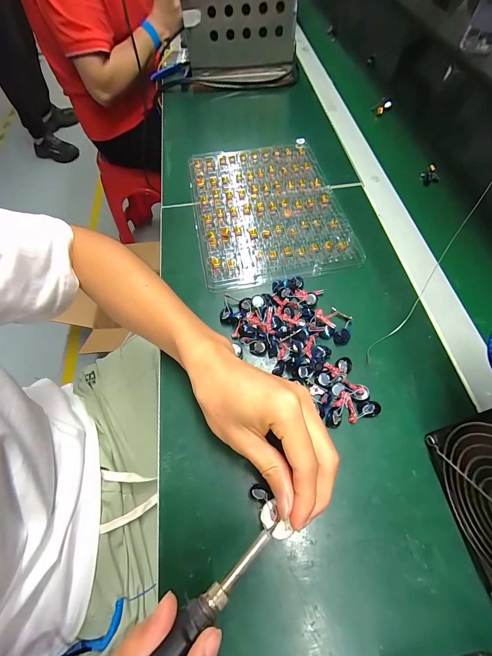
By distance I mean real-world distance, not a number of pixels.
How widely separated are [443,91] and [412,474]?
3.019 feet

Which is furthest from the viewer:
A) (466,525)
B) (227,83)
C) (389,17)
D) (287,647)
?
(389,17)

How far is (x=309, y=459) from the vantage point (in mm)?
182

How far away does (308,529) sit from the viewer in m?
0.226

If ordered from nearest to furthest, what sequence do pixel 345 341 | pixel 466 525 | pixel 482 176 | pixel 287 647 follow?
pixel 287 647 → pixel 466 525 → pixel 345 341 → pixel 482 176

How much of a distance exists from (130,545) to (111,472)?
0.331ft

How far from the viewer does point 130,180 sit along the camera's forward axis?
1.025 m

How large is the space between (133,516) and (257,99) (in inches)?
30.50

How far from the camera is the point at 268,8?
20.98 inches

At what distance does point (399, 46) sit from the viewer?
40.64 inches

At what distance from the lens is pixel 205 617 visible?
162mm

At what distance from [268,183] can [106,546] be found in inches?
21.88

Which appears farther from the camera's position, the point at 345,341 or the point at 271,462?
the point at 345,341

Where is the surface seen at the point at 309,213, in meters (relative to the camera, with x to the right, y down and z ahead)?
(0.085, -0.153, 0.396)

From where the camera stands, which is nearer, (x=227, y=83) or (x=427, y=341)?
(x=427, y=341)

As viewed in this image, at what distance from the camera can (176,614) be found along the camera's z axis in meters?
0.165

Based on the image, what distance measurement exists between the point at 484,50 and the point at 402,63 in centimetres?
52.8

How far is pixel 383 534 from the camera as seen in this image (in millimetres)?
223

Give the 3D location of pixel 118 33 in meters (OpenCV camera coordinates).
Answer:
(-0.310, -0.713, 0.729)

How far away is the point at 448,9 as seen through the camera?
1115mm

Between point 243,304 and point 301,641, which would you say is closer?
point 301,641

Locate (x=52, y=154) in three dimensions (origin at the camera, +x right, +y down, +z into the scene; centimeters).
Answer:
(-122.3, -109.4, 186.4)

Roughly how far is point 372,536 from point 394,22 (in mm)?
1462
